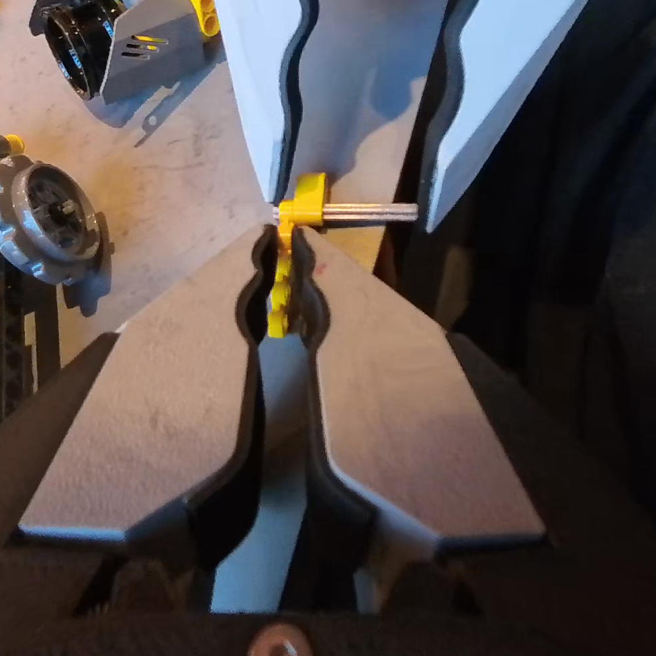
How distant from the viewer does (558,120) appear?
15.9 centimetres

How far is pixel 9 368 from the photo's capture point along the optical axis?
0.460 ft

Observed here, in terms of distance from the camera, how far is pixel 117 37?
151 millimetres

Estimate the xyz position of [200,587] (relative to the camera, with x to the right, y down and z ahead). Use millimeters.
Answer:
(-30, 57, 126)

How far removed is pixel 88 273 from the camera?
16.8 cm

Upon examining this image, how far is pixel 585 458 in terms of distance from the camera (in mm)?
78

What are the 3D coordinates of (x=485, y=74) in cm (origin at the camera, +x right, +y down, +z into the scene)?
(3.3, -5.6, 11.6)

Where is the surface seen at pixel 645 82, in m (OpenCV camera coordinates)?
(0.081, -0.065, 0.141)

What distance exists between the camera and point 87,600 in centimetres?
6.0

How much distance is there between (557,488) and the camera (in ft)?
0.244

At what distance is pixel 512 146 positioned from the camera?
161 millimetres

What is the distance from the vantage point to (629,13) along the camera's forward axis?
0.174 meters
